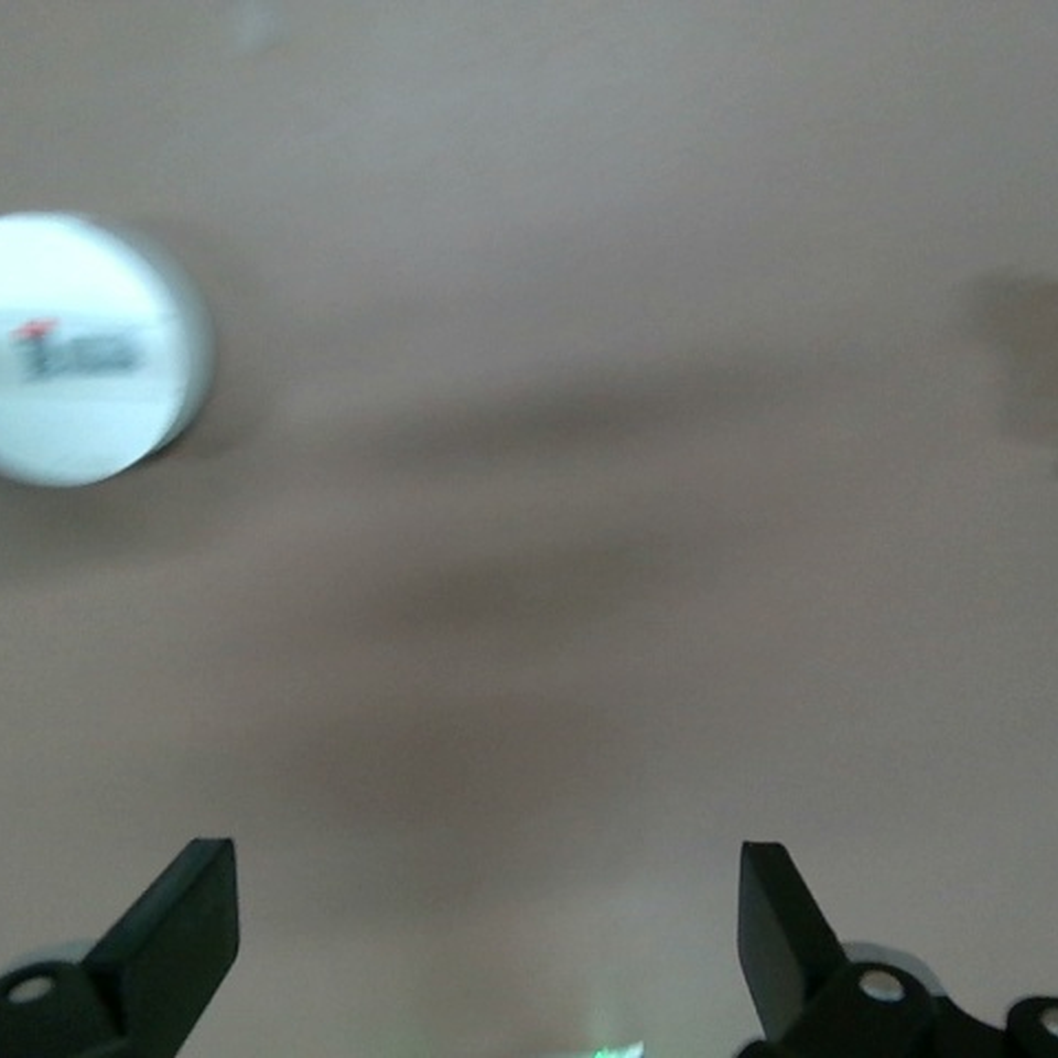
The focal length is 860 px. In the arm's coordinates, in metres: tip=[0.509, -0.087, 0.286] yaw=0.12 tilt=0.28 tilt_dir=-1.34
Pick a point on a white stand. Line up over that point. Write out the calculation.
White stand: at (56, 347)
Where the gripper would land: (504, 454)
Gap right in the image ~ -0.202 m
Gap up in the image ~ 0.065 m
Image right, in the arm's axes = (cos(yaw), sin(yaw)) = (cos(0.12), sin(0.12)) = (0.993, 0.120)
Image up, in the arm's axes = (-sin(yaw), cos(yaw)) = (-0.120, 0.993)
Move = gap right * image right + gap up * image up = -0.202 * (0.993, 0.120) + 0.065 * (-0.120, 0.993) = (-0.208, 0.040) m
Target = tip + move = (0.509, -0.087) + (-0.208, 0.040) = (0.301, -0.047) m
Length of the move = sqrt((-0.208)**2 + 0.040**2) = 0.212 m
Already lined up (within 0.02 m)? 0.212 >= 0.02, so no
